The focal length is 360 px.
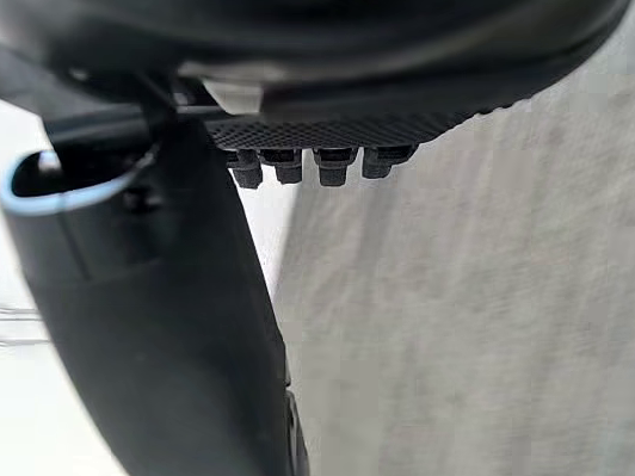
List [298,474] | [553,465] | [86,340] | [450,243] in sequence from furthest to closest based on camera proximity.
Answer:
[450,243], [553,465], [298,474], [86,340]

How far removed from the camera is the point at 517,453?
1.953ft

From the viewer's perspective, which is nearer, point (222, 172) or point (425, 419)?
point (222, 172)

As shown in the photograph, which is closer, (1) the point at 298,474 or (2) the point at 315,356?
(1) the point at 298,474

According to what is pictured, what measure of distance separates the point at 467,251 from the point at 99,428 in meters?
0.721

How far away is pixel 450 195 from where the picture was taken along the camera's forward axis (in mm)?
746

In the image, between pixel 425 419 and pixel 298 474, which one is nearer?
pixel 298 474

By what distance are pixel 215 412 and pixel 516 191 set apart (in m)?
0.716

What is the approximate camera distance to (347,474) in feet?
2.664

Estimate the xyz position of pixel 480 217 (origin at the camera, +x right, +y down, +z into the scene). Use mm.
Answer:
(307, -38, 698)

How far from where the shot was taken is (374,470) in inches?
30.21

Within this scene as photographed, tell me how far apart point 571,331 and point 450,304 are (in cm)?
19.6

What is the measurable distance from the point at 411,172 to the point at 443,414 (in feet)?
1.643

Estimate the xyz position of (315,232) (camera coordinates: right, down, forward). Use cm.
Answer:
(-0.8, -1.6, 99.6)

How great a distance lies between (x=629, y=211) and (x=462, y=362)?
35.7 centimetres

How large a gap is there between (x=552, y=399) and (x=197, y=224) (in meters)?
0.700

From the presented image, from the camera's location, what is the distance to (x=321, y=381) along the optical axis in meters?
0.902

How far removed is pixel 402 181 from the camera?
82.6 cm

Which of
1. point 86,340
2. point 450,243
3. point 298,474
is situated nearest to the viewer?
point 86,340

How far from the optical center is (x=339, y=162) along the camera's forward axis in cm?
12.0

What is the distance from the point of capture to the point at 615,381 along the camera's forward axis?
526 millimetres

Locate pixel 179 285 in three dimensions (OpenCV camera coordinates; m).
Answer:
(-0.021, 0.007, 0.053)

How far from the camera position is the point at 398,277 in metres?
0.799
